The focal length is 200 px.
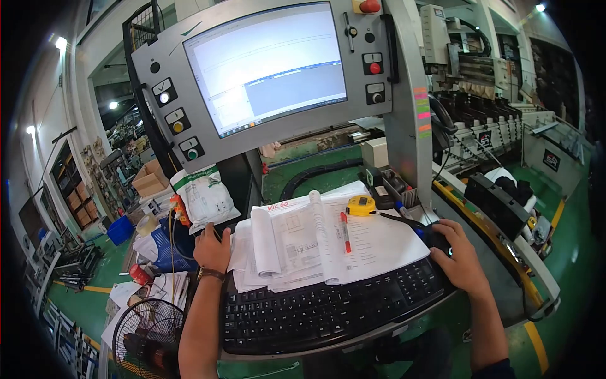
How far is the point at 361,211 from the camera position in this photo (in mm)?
475

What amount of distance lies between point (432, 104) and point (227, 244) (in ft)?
2.345

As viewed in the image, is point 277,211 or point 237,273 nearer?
point 237,273

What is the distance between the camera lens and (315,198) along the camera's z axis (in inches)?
20.72

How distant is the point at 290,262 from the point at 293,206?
21.2 cm

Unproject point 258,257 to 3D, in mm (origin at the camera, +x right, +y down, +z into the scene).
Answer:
(-107, 145, 398)

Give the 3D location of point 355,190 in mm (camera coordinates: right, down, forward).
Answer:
(152, -1, 606)

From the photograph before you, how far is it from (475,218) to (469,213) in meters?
0.061

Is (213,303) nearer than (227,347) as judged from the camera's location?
No

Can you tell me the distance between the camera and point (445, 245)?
31.3cm

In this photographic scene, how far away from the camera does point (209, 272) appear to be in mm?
395

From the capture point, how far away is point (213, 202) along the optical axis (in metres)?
0.695

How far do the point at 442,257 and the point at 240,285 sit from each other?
424mm

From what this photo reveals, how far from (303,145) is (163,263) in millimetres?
3349

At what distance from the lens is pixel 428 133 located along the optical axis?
17.21 inches

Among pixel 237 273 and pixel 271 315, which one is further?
pixel 237 273

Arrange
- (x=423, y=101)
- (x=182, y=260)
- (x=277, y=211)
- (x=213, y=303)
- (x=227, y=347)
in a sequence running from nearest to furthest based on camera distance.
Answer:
(x=227, y=347), (x=213, y=303), (x=423, y=101), (x=277, y=211), (x=182, y=260)

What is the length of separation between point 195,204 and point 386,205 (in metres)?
0.662

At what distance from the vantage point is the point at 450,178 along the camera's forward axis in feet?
3.204

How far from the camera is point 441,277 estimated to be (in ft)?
0.925

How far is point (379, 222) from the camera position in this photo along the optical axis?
44.7cm

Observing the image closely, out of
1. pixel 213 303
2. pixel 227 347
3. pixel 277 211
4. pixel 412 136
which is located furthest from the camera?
pixel 277 211

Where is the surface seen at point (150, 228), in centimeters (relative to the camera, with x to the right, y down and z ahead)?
(-75.7, 18.1, 69.5)
